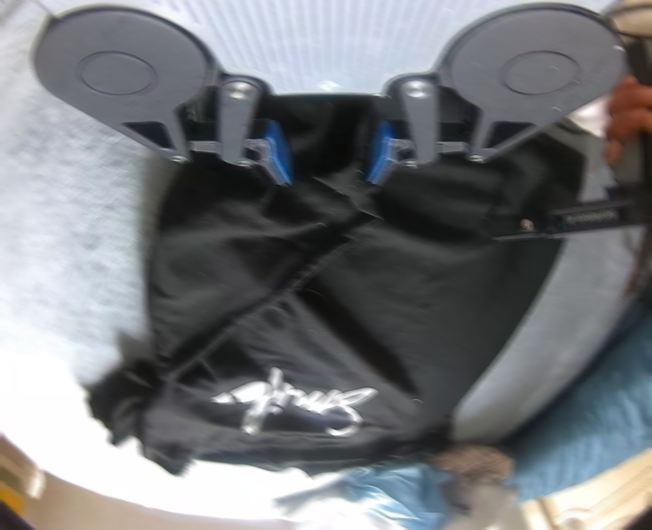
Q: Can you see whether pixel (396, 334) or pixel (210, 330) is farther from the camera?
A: Pixel (396, 334).
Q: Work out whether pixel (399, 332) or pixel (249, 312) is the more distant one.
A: The more distant is pixel (399, 332).
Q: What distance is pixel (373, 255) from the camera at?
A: Pixel (373, 255) sits about 0.207 m away.
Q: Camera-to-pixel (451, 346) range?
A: The depth is 0.268 m.
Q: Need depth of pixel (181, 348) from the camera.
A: About 0.206 m.
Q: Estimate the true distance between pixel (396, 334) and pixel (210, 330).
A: Just about 0.153 m.
